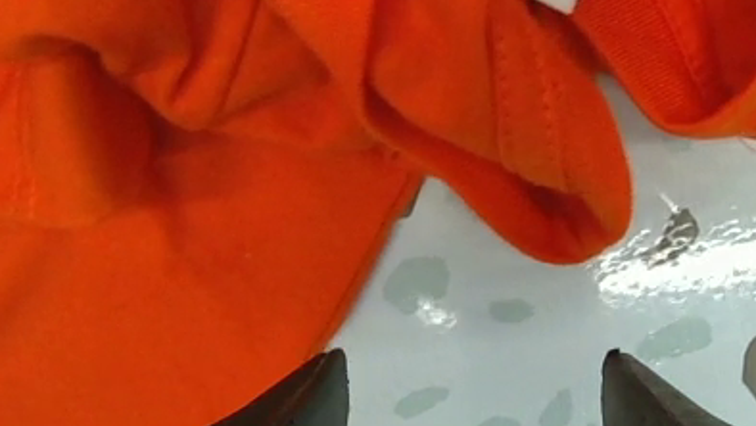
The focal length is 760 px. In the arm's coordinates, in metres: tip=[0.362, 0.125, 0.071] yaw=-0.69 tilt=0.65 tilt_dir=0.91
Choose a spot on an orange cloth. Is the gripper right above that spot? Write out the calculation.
Orange cloth: at (171, 50)
Going straight down, the gripper lands at: (480, 297)
Offset right in the picture ≈ -0.061 m
Offset up in the picture ≈ 0.063 m
Picture right, in the arm's axes = (cos(yaw), sin(yaw)) = (cos(-0.69), sin(-0.69)) = (0.771, -0.637)
Picture up, in the arm's axes = (-sin(yaw), cos(yaw)) = (0.637, 0.771)
Move = offset right × picture right + offset up × picture up = -0.061 × (0.771, -0.637) + 0.063 × (0.637, 0.771) = (-0.007, 0.087) m
Goal = tip + move = (0.362, 0.125) + (-0.007, 0.087) = (0.355, 0.212) m
Length of the move = √((-0.007)² + 0.087²) = 0.087 m
Lined up (within 0.02 m)? 0.087 ≥ 0.02, so no
